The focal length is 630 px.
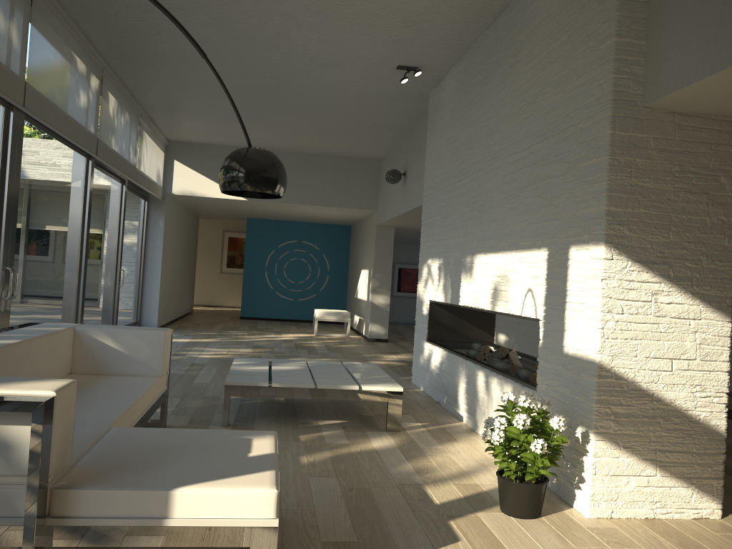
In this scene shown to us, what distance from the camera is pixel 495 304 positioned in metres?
4.36

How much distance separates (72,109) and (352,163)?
18.4 ft

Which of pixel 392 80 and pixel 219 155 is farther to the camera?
pixel 219 155

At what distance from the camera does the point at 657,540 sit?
108 inches

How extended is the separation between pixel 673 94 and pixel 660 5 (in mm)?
456

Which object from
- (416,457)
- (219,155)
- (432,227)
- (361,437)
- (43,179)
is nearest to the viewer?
(416,457)

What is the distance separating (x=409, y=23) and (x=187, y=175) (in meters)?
6.18

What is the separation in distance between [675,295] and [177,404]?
356 cm

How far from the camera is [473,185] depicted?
500cm

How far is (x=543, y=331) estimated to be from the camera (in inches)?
140

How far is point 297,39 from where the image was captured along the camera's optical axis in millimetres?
5416

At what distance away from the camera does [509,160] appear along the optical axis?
14.0 ft

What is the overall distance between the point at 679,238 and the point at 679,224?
0.07 metres

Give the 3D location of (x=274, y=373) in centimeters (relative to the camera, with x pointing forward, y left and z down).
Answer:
(469, 68, 79)

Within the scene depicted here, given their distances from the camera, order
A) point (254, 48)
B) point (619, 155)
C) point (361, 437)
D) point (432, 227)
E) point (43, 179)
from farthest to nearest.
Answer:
point (432, 227)
point (254, 48)
point (43, 179)
point (361, 437)
point (619, 155)

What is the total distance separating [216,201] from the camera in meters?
10.8

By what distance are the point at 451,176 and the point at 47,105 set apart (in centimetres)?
335

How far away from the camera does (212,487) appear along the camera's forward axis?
1.98m

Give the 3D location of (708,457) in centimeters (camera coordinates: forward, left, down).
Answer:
(305, -165, 92)

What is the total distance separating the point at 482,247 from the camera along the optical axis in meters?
4.69

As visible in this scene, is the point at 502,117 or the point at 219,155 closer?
the point at 502,117

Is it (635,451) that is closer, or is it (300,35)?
(635,451)

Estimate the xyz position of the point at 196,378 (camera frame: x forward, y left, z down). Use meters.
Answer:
(6.02, 1.61, 1.07)
